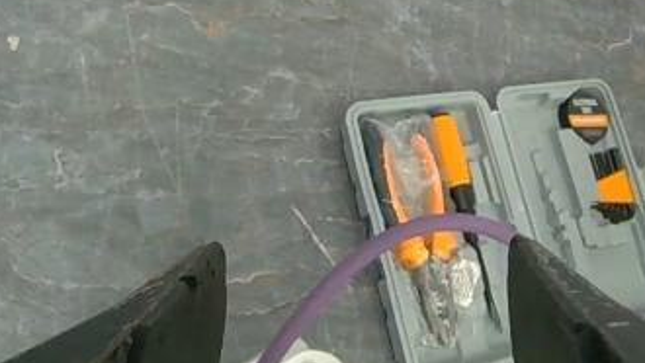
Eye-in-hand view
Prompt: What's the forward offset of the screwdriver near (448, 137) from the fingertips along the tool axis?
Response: 29.4 centimetres

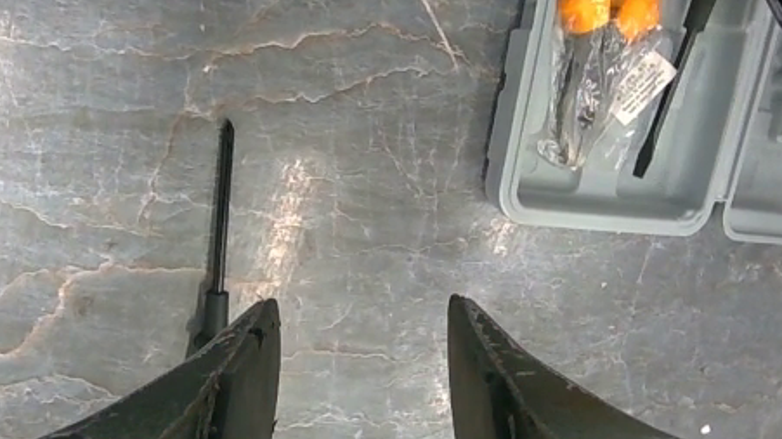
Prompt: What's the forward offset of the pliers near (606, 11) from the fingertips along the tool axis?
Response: 15.9 centimetres

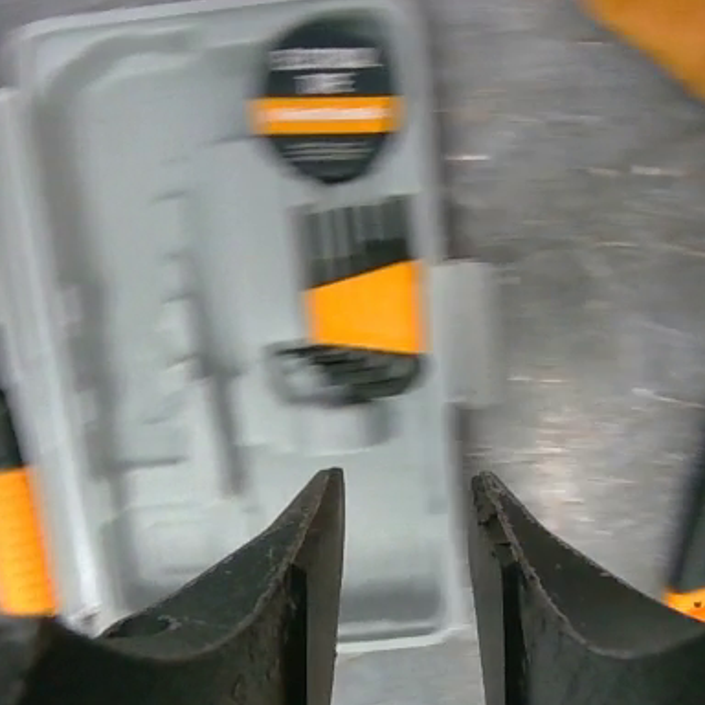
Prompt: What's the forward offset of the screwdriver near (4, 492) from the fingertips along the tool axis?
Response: 4.5 centimetres

